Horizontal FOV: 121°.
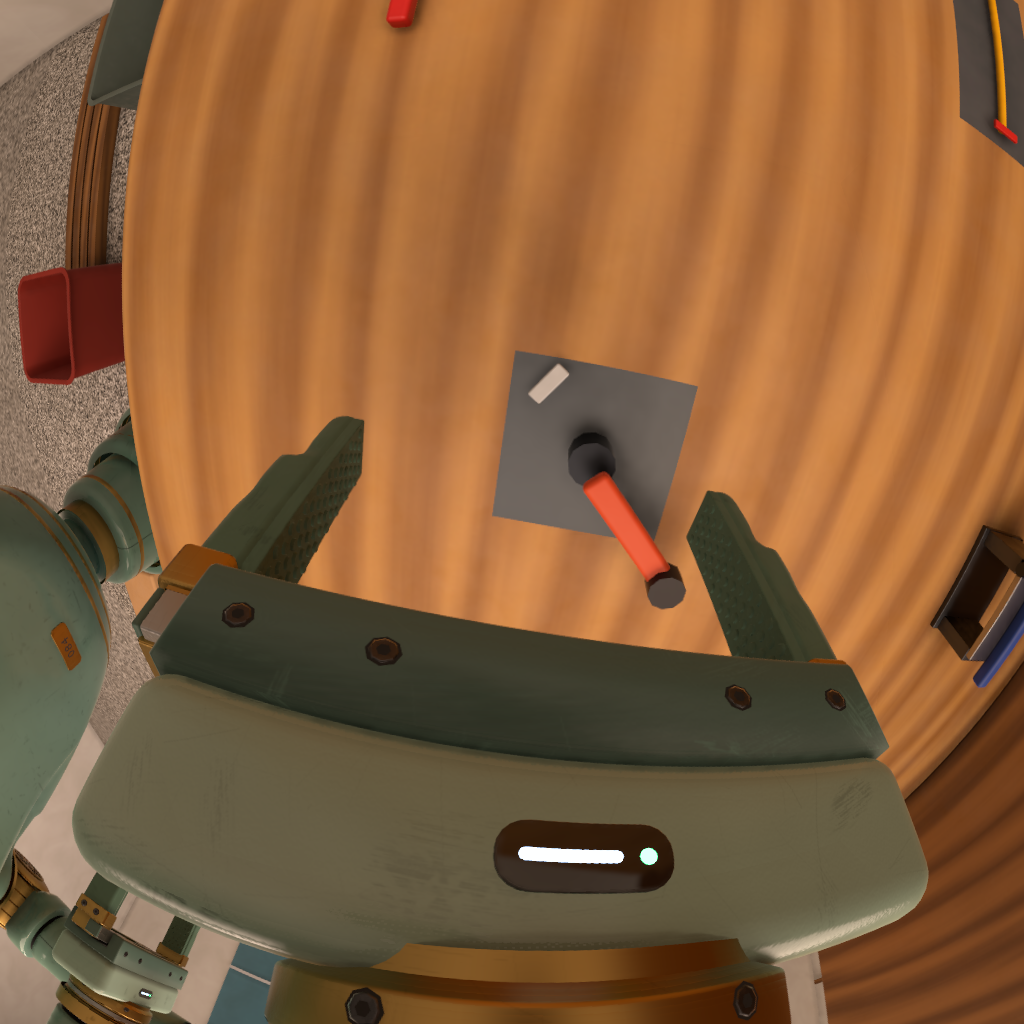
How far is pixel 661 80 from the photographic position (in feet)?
0.52

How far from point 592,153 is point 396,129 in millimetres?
98

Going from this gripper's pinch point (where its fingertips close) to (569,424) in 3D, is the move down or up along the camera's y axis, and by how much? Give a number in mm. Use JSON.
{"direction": "up", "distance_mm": 35}

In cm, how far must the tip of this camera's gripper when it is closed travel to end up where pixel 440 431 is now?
11.9

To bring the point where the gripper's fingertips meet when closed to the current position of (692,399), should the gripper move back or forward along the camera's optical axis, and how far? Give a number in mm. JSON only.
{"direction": "forward", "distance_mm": 80}

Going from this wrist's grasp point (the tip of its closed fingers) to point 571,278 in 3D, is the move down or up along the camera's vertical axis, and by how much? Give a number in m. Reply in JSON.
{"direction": "up", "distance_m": 0.102}

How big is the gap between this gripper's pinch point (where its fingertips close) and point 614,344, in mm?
111

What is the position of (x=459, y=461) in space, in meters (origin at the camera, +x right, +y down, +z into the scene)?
(-0.029, -0.028, 0.263)

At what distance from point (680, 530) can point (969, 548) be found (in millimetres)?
239

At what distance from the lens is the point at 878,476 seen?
233mm

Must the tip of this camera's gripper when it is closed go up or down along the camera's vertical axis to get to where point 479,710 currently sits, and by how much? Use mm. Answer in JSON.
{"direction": "down", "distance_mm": 33}

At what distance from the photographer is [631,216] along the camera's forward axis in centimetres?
19.5

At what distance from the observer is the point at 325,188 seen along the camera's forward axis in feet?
0.66

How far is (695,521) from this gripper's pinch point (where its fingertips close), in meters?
0.06

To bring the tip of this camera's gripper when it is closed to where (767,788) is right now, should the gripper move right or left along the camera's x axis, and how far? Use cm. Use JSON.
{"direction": "right", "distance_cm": 2.5}

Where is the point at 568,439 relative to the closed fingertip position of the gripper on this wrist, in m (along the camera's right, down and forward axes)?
(0.022, -0.028, 0.098)

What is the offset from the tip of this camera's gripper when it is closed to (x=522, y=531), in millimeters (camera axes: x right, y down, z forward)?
(-2, 21, 126)

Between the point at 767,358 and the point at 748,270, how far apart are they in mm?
46

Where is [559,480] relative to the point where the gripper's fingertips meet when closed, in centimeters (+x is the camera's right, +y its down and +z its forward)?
(1.8, -0.7, 10.9)

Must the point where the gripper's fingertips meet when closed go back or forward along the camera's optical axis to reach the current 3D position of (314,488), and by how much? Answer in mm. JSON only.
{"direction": "back", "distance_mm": 43}
